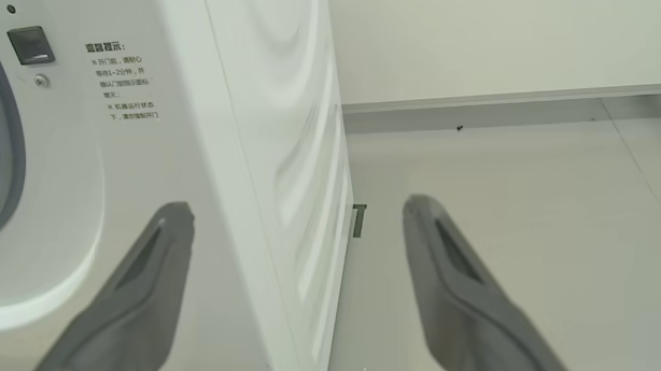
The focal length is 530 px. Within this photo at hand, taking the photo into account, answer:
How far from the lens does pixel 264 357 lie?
423 mm

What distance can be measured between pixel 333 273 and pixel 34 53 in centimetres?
47.4

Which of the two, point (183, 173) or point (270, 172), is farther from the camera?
point (270, 172)

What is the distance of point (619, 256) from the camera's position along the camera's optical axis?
2.511 ft

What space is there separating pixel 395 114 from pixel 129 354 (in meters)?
1.122

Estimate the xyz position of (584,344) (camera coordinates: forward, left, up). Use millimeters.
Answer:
(655, -307, -194)

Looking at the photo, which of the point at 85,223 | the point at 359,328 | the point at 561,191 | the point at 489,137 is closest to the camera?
the point at 85,223

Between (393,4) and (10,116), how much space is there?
0.719 meters

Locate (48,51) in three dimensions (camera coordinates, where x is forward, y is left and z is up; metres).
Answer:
(0.304, 0.167, 0.080)

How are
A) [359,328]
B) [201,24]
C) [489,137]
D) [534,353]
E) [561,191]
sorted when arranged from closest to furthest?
1. [534,353]
2. [201,24]
3. [359,328]
4. [561,191]
5. [489,137]

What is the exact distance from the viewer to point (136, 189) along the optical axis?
1.090 ft

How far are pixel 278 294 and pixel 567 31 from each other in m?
0.755

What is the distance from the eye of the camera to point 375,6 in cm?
93.0

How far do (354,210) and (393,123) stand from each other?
0.301 metres

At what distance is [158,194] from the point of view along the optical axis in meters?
0.332

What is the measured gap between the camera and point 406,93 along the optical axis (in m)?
1.022

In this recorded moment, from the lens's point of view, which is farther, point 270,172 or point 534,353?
point 270,172

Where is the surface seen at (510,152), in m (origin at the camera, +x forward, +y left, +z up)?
(1.007, -0.334, 0.063)

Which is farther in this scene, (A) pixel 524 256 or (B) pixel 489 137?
(B) pixel 489 137

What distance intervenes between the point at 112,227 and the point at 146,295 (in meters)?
0.297

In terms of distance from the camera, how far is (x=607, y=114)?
1062mm

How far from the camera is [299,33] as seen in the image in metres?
0.536

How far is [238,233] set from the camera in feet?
1.167
